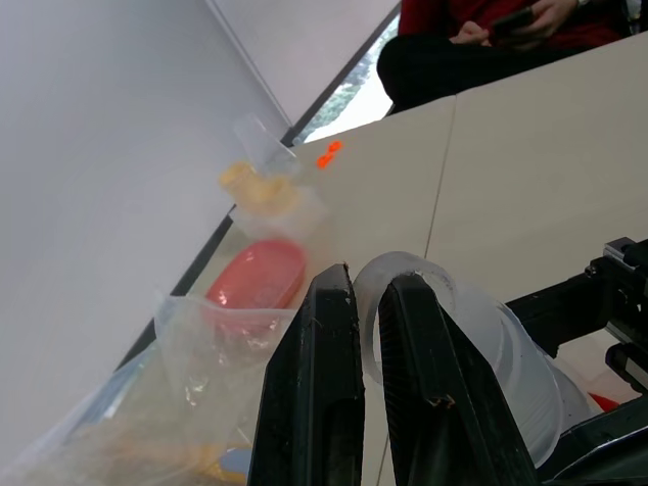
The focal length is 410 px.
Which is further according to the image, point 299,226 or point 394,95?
point 394,95

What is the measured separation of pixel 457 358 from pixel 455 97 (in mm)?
677

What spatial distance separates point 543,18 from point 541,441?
1004 millimetres

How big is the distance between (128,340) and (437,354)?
721mm

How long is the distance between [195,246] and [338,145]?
346 mm

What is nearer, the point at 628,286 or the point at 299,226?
the point at 628,286

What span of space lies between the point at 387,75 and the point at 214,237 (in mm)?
506

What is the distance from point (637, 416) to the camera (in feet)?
0.31

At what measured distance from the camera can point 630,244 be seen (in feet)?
0.43

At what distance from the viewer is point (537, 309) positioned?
148 mm

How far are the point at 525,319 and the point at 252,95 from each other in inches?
37.86

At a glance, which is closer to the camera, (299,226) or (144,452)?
(144,452)

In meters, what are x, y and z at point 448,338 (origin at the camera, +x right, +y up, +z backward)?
(0.021, -0.017, -0.069)

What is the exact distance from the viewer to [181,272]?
0.77 metres

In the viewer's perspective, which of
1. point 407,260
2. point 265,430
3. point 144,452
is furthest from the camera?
point 144,452

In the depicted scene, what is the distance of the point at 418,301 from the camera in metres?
0.08

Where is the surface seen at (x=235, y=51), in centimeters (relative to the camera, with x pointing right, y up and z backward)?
(-21.2, 46.1, -96.0)

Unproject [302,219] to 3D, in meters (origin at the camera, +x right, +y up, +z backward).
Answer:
(-0.029, 0.032, -0.528)

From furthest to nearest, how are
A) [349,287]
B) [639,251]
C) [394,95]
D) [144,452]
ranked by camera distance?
[394,95] → [144,452] → [639,251] → [349,287]

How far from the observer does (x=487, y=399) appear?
0.202 ft

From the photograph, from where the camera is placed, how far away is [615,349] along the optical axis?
0.15 m

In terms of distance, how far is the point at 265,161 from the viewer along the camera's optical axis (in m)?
0.68

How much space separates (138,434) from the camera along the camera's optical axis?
0.38 m
